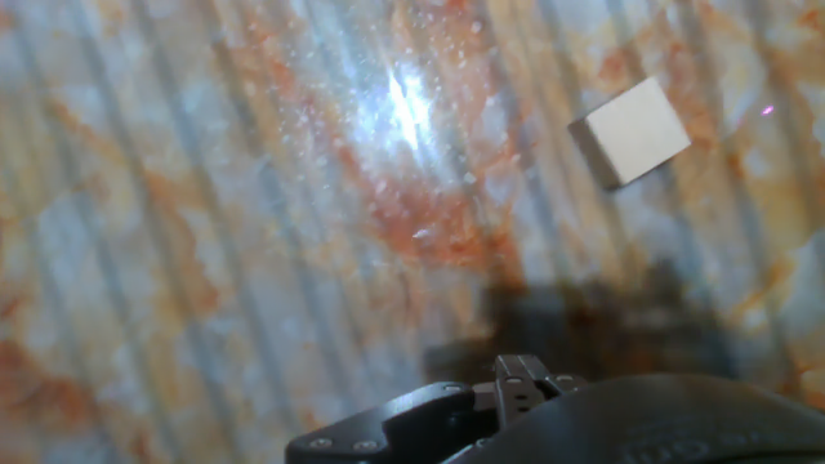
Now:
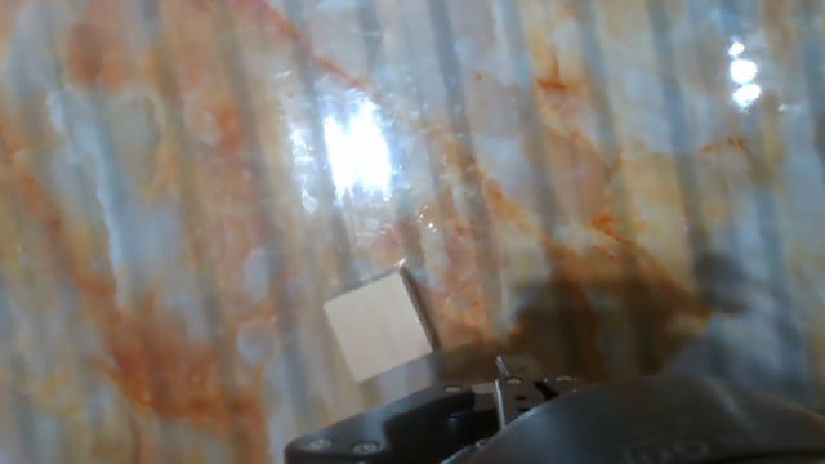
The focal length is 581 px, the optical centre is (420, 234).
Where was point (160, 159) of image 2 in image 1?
[394, 27]
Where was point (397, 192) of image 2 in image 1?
[617, 21]
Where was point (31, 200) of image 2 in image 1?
[283, 84]
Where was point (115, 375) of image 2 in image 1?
[381, 231]
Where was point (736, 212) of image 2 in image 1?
out of view
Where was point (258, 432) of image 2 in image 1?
[515, 262]
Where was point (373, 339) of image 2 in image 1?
[637, 142]
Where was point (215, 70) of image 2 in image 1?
out of view
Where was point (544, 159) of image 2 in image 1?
out of view
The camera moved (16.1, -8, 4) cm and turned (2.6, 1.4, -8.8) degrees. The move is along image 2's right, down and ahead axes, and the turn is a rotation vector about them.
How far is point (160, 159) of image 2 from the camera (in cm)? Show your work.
In image 1: (394, 27)
Lens distortion: small
Corrected for the turn = (394, 27) rotated by (-2.6, -1.4, 8.8) degrees = (410, 53)
Shift in x = 410 − 160 = 250 px
Pixels from centre = 410 − 420 = -10 px
Depth = (focal length × move right − pixels from centre × move ahead) ÷ shift = (581 × 16.1 − (-10) × 4) ÷ 250 = (9354.1 − (-40)) ÷ 250 = 9394.1 ÷ 250 = 37.6 cm
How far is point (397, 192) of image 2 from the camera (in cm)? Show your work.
In image 1: (617, 21)
Lens distortion: small
Corrected for the turn = (617, 21) rotated by (-2.6, -1.4, 8.8) degrees = (626, 83)
Shift in x = 626 − 397 = 229 px
Pixels from centre = 626 − 420 = 206 px
Depth = (focal length × move right − pixels from centre × move ahead) ÷ shift = (581 × 16.1 − 206 × 4) ÷ 229 = (9354.1 − 824) ÷ 229 = 8530.1 ÷ 229 = 37.2 cm
